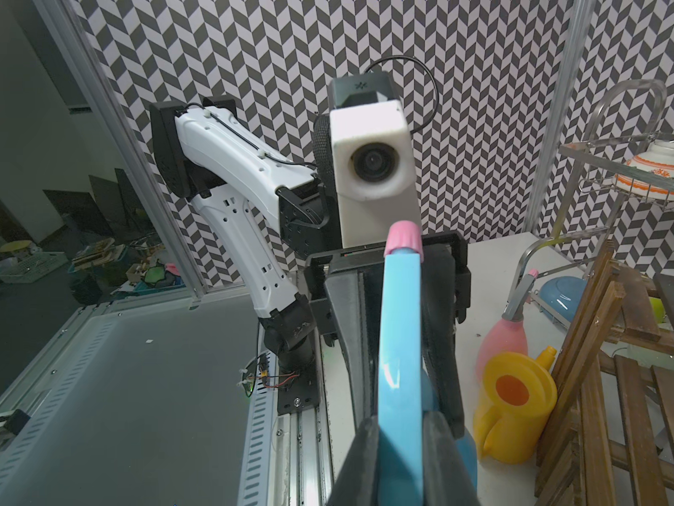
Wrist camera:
range to the point at column 86, row 480 ... 18.2 inches.
the opaque yellow plastic watering can at pixel column 515, row 407–the point at column 118, row 145 distance ... 30.7 inches.
distance camera to the opaque yellow plastic watering can at pixel column 515, row 407 ... 12.3 inches.
